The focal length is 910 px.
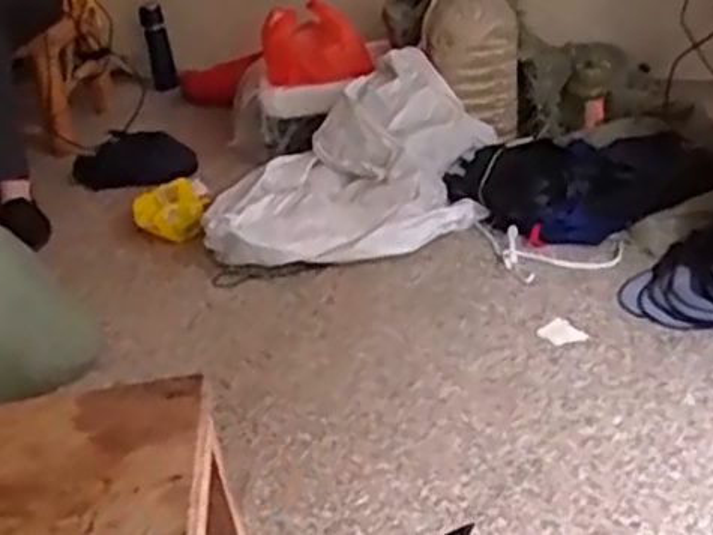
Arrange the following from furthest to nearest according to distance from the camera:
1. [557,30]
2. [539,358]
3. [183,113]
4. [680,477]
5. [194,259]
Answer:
[557,30]
[183,113]
[194,259]
[539,358]
[680,477]

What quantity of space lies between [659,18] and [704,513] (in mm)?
1775

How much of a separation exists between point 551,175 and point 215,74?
0.904 m

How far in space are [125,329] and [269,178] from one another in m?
0.426

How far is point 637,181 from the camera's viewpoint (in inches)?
66.79

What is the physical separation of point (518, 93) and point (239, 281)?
726mm

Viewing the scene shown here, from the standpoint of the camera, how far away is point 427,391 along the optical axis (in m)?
1.295

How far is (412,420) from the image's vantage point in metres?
1.248

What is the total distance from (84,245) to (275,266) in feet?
1.287

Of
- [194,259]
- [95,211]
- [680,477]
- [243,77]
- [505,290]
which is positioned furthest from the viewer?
[243,77]

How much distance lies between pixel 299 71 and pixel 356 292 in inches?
26.29

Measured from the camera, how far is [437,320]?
4.719 feet

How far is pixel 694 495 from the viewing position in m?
1.089

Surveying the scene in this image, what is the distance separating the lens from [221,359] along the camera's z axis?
1395 millimetres

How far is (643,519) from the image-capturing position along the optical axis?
1.063m

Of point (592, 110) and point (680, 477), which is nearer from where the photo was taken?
point (680, 477)

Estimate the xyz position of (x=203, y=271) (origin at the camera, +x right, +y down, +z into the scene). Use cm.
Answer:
(-27.0, 0.7, 161.2)

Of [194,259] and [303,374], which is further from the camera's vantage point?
[194,259]

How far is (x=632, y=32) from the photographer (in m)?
2.516

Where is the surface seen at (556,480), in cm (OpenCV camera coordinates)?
(24.7, 26.2, 112.8)

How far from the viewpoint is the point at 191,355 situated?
4.621ft

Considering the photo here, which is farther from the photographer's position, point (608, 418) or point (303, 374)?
point (303, 374)

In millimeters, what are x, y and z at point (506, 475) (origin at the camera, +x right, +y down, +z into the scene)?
(188, 261, 1145)
